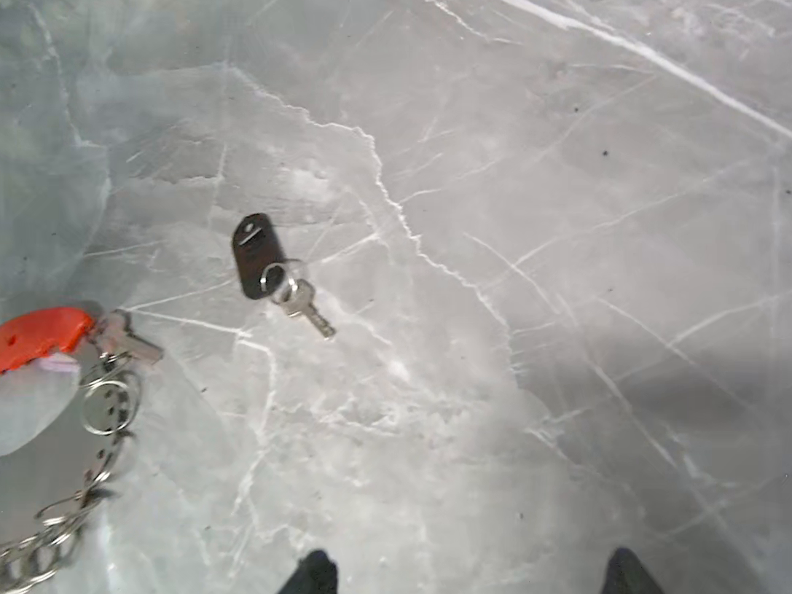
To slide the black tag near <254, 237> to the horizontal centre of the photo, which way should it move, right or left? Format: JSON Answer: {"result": "right"}
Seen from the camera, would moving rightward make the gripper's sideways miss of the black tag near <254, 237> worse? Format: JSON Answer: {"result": "yes"}
